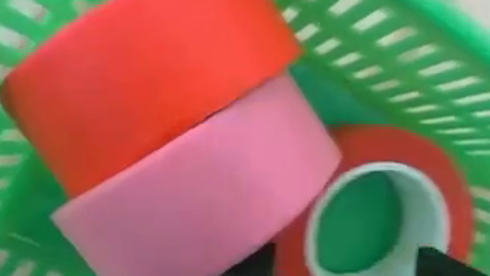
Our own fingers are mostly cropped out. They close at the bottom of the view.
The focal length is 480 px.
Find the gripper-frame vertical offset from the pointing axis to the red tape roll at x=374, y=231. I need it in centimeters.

down: 2.1 cm

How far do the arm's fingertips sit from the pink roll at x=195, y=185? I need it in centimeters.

4.1 cm

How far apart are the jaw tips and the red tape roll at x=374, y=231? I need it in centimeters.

6.6 cm

